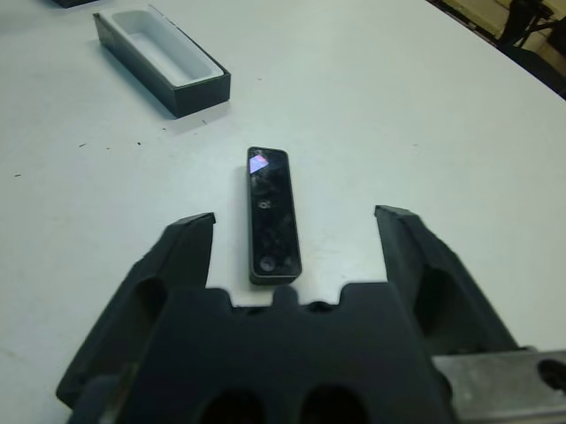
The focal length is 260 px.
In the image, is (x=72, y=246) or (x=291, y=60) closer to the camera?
(x=72, y=246)

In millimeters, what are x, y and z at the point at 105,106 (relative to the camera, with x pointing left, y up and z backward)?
(123, 80, -172)

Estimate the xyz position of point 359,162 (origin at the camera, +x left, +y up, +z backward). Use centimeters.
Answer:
(-5.2, 5.1, -20.5)

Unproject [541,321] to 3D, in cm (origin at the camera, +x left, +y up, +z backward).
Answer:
(-16.7, -6.3, -17.2)

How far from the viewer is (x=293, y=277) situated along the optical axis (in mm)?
130

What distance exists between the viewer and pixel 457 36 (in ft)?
1.30

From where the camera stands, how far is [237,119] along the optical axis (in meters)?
0.20

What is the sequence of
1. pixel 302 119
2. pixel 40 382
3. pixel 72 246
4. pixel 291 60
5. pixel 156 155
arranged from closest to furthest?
1. pixel 40 382
2. pixel 72 246
3. pixel 156 155
4. pixel 302 119
5. pixel 291 60

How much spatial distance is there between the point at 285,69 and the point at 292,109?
5.4 cm

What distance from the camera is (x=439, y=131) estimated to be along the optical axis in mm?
254

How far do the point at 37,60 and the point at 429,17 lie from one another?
1.666 ft

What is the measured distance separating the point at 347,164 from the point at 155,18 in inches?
7.36

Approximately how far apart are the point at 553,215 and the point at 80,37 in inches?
16.85

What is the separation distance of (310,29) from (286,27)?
30 millimetres

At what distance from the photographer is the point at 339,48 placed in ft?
0.94

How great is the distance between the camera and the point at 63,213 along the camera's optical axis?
132 millimetres

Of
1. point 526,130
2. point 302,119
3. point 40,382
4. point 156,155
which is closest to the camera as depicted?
point 40,382

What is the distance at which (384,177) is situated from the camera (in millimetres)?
203

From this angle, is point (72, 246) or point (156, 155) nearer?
point (72, 246)

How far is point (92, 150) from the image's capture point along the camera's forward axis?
0.15m

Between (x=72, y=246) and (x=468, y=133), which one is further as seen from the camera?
(x=468, y=133)

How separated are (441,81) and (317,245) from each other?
0.29m

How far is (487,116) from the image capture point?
0.29 meters
